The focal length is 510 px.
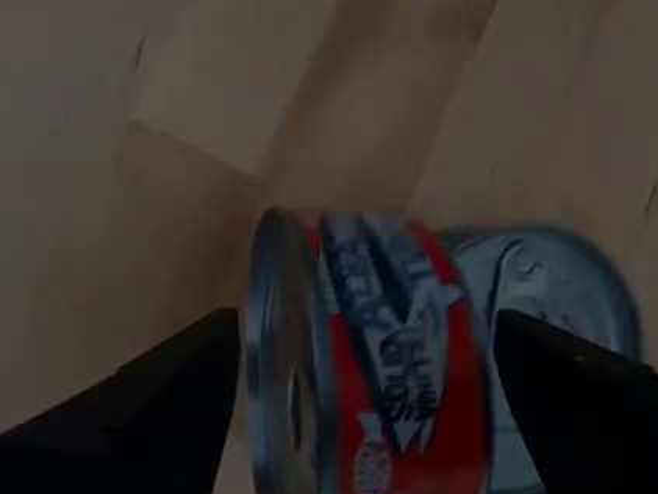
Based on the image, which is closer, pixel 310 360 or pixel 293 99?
pixel 310 360

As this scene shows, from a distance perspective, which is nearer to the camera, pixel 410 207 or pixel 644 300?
pixel 410 207

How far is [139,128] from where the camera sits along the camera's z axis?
15.2 centimetres

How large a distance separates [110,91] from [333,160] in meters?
0.071

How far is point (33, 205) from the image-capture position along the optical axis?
0.477 ft

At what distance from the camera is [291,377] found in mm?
113

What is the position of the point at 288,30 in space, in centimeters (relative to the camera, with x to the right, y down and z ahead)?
(-1.3, -7.0, 16.3)

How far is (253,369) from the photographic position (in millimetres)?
140

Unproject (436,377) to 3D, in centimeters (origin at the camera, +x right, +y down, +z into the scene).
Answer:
(1.9, 2.3, 9.0)

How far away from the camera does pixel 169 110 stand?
0.154m

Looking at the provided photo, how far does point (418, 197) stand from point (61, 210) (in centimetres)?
11.3

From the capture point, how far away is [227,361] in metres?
0.094

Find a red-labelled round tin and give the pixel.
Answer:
[369,375]

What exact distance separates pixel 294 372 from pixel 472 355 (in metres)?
0.039

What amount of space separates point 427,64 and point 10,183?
13.7 centimetres

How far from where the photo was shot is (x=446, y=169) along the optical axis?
0.586 ft

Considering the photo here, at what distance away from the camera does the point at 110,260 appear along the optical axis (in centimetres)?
15.1

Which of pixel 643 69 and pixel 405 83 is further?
pixel 643 69
